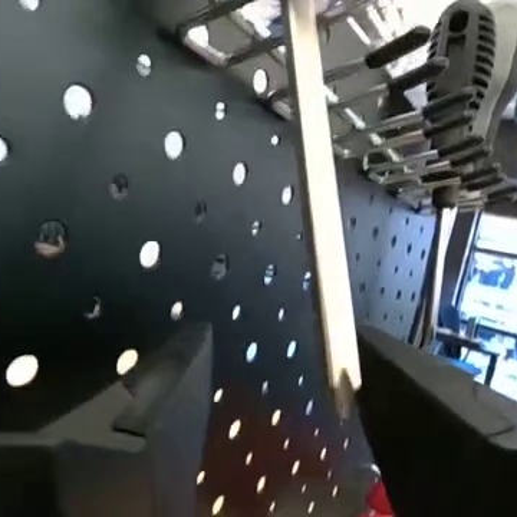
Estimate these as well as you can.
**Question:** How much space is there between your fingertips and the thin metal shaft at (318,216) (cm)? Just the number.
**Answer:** 3.4

